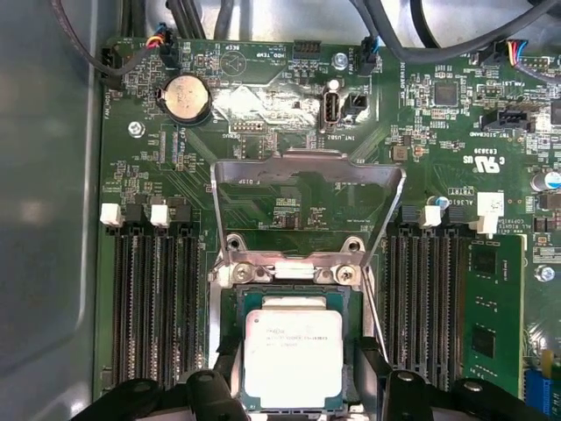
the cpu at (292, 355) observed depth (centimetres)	15.2
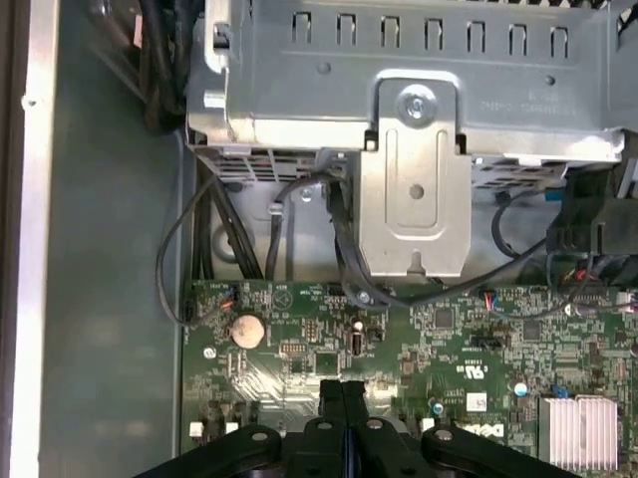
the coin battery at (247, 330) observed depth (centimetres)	23.8
